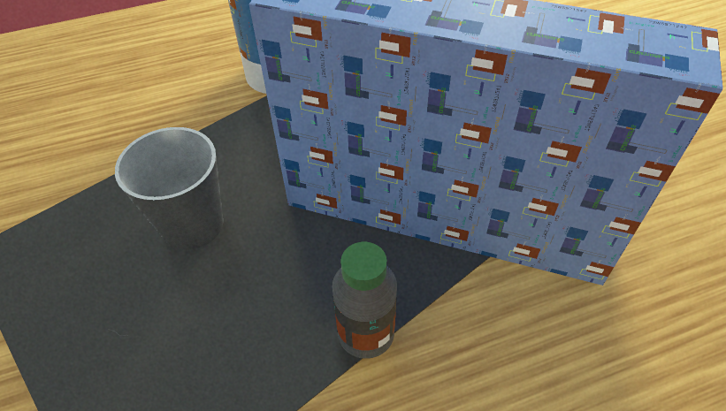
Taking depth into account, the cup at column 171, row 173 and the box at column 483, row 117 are eleven inches apart.
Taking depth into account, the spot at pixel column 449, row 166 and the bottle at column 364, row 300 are five inches apart.
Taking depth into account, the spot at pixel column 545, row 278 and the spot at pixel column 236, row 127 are fourteen inches apart.
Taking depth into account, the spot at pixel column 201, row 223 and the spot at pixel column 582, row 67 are twelve inches apart.
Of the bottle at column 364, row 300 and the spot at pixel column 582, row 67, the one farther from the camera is the bottle at column 364, row 300.
